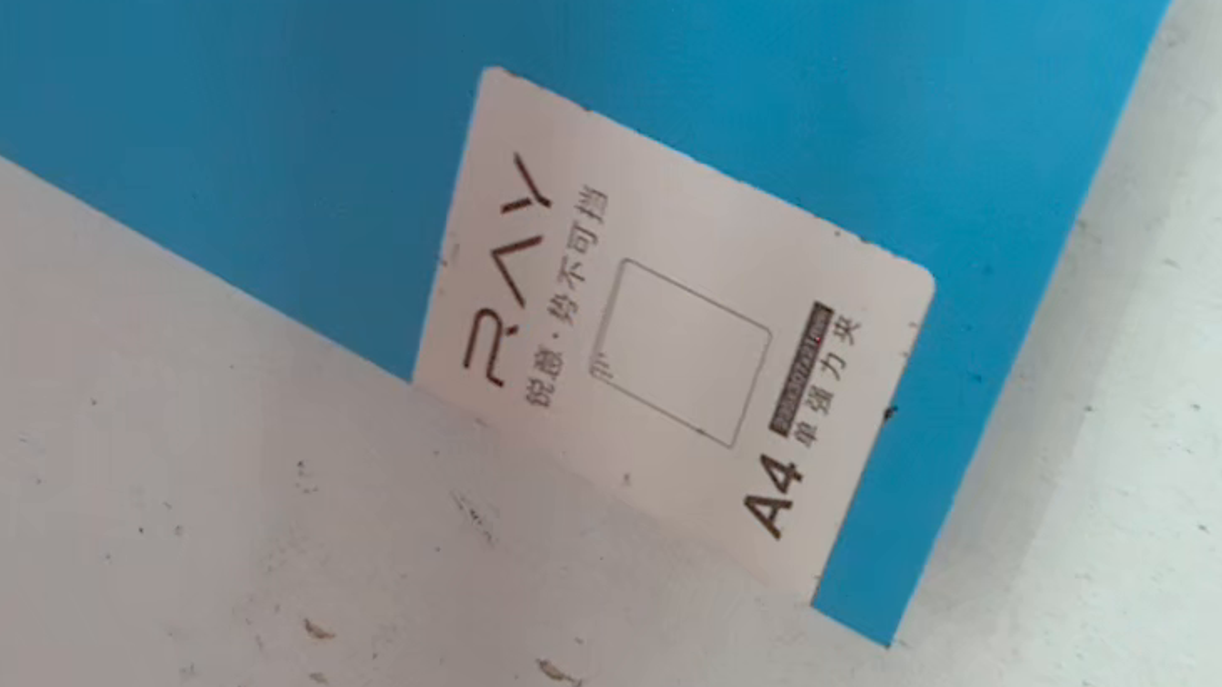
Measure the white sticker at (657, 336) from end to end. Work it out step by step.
Actual span ≈ 8.2 cm
Edges: (445, 236), (876, 439)
Apparent span = √((876 - 445)² + (439 - 236)²) = 476 px
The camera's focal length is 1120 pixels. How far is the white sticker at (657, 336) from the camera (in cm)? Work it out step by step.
Distance from the camera = focal length · actual span / apparent span = 1120 · 8.2 / 476 = 19.3 cm
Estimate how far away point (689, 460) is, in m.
0.190
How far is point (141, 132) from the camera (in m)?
0.212
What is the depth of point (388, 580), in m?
0.249
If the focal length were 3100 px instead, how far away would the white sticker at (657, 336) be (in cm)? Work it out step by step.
Distance from the camera = focal length · actual span / apparent span = 3100 · 8.2 / 476 = 53.4 cm
